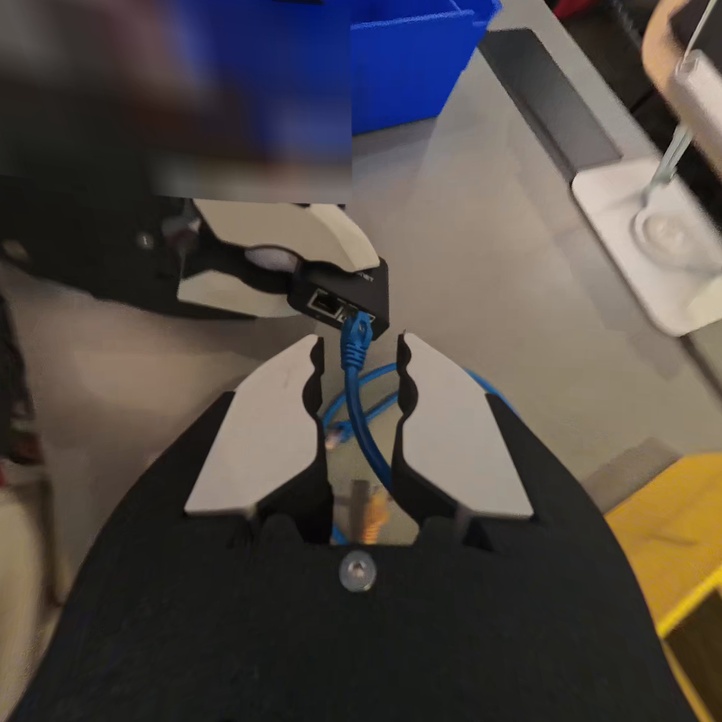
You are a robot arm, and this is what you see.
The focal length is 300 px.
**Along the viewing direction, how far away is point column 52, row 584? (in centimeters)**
Depth: 20.3 centimeters.

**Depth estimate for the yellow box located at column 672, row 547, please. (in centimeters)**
That's 19.1 centimeters.

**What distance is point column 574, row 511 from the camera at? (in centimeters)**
Looks like 6.2 centimeters.

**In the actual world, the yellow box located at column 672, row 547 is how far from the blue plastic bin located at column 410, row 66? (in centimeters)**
~43.6 centimeters

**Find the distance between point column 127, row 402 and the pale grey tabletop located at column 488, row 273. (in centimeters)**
roughly 34.9 centimeters

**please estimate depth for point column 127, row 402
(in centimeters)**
Close to 23.1 centimeters.

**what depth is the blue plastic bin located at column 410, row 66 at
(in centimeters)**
28.9 centimeters from the camera.

